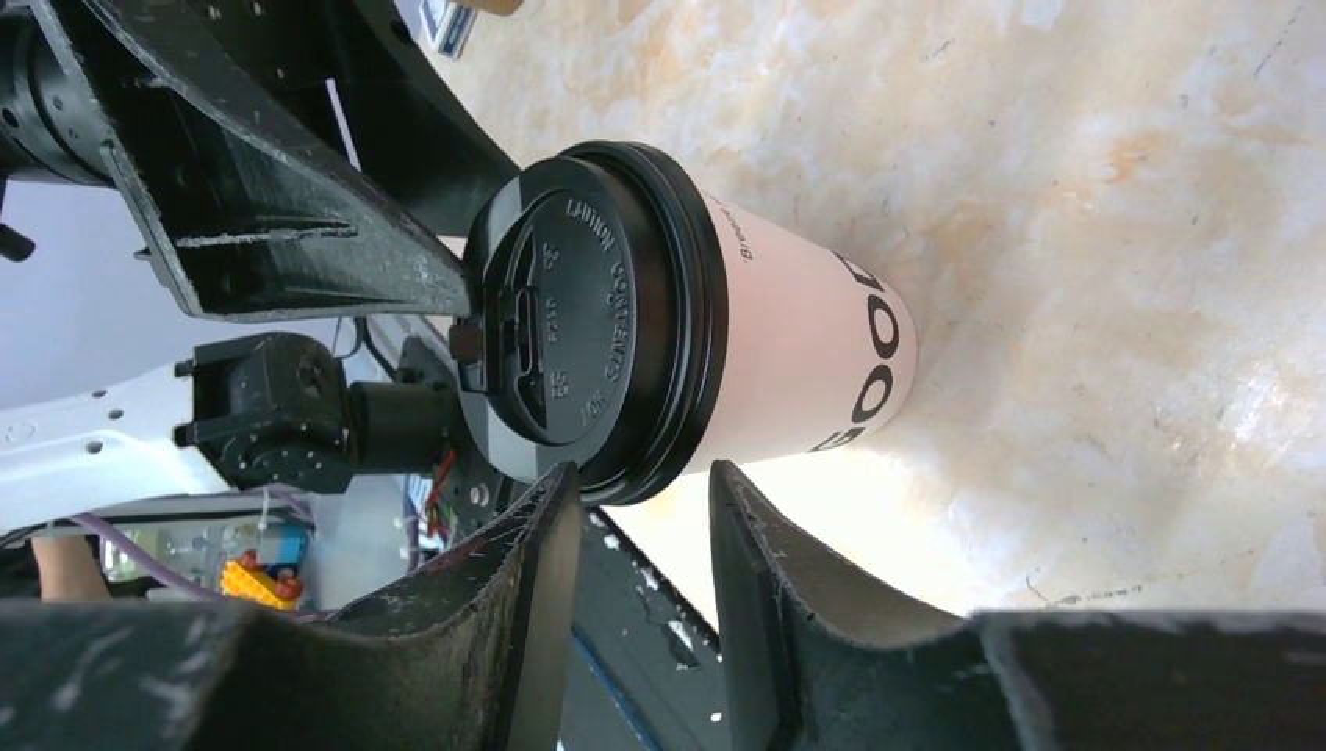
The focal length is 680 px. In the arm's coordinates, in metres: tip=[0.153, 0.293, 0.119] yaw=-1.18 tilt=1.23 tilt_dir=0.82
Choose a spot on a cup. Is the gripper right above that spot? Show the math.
Cup: pixel (674, 343)
Going straight down, the gripper lands at: (645, 473)
Error right in the image ≈ 0.016 m
Error up in the image ≈ 0.026 m
Image right, in the arm's axes = (cos(yaw), sin(yaw)) = (cos(-1.18), sin(-1.18)) = (0.381, -0.925)
Image up, in the arm's axes = (-sin(yaw), cos(yaw)) = (0.925, 0.381)
Move = error right × image right + error up × image up = 0.016 × (0.381, -0.925) + 0.026 × (0.925, 0.381) = (0.030, -0.005) m
Goal = tip + move = (0.153, 0.293) + (0.030, -0.005) = (0.183, 0.288) m
Length of the move = √(0.030² + (-0.005)²) = 0.030 m
Lined up (within 0.02 m)? 0.030 ≥ 0.02, so no
